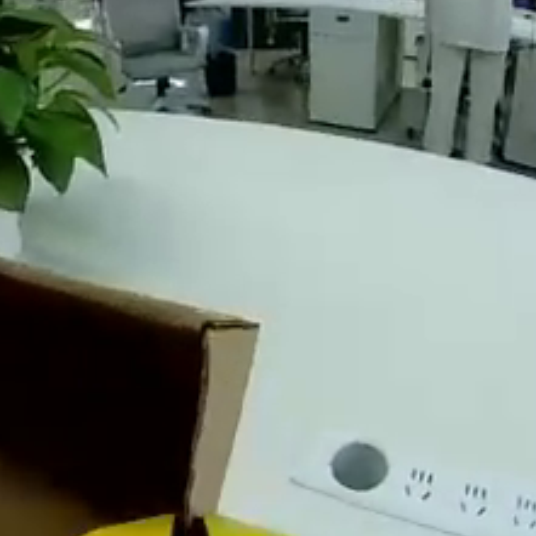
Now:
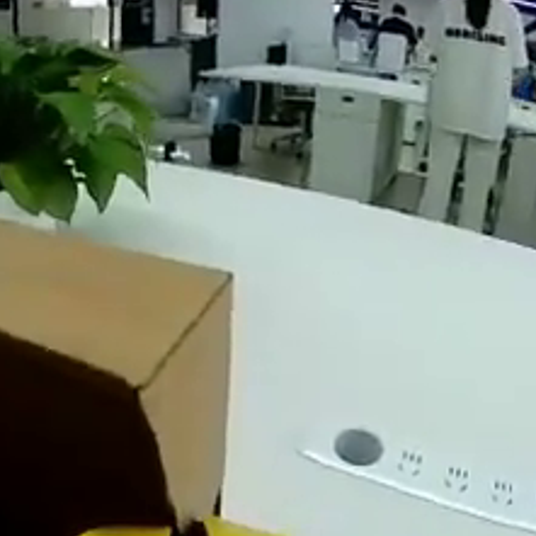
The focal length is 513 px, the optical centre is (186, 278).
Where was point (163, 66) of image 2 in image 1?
[149, 0]
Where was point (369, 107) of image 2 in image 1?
[366, 26]
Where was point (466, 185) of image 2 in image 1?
[473, 99]
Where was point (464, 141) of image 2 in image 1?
[468, 55]
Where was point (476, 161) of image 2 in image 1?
[481, 75]
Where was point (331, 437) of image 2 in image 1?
[329, 456]
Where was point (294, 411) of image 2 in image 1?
[287, 422]
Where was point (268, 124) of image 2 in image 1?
[263, 48]
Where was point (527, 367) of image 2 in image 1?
out of view
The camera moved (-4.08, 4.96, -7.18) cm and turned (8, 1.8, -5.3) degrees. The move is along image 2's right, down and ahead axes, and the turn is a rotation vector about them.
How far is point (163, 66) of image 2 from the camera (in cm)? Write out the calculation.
In image 1: (149, 0)
Lens distortion: too large to triangulate
Estimated depth ≈ 345.7 cm
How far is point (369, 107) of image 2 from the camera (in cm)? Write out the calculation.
In image 1: (366, 26)
Lens distortion: too large to triangulate
Estimated depth ≈ 275.2 cm
